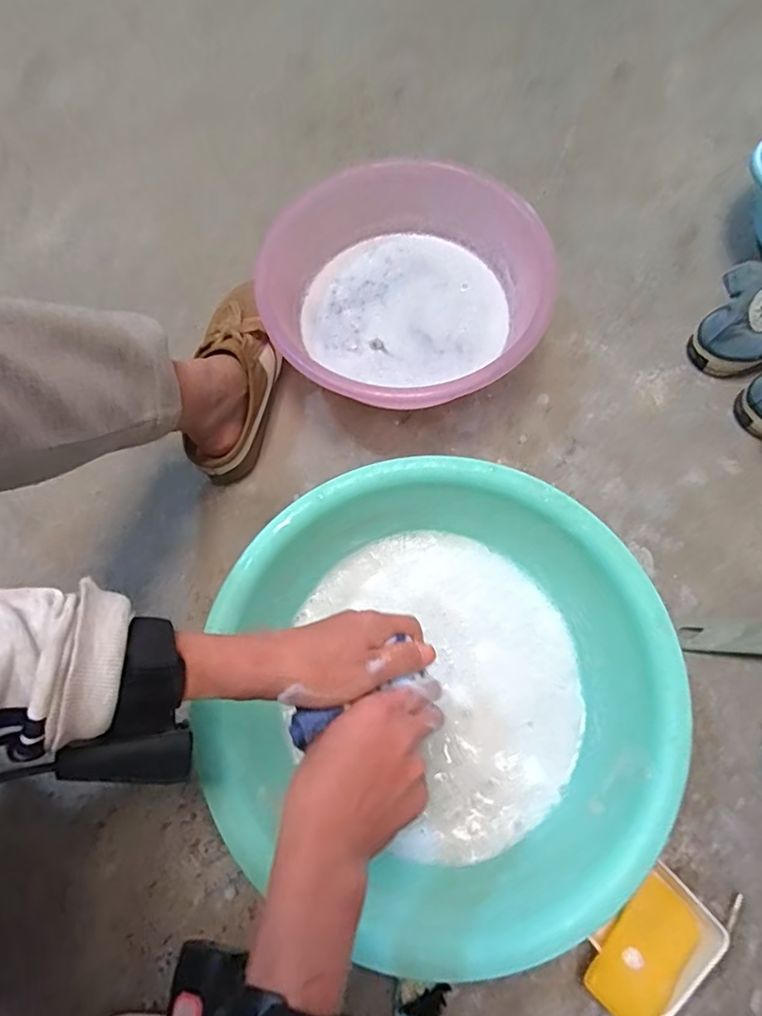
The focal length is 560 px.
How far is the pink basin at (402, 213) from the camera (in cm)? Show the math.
Opposite edges: (254, 284), (556, 284)
Real size ≈ 33.9 cm
Apparent size = 556 - 254 = 302 px
Depth = focal length · real size / apparent size = 560 · 33.9 / 302 = 62.9 cm
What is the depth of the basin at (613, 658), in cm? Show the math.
Opposite edges: (439, 455), (439, 984)
Real size ≈ 45.5 cm
Apparent size = 984 - 455 = 529 px
Depth = focal length · real size / apparent size = 560 · 45.5 / 529 = 48.2 cm
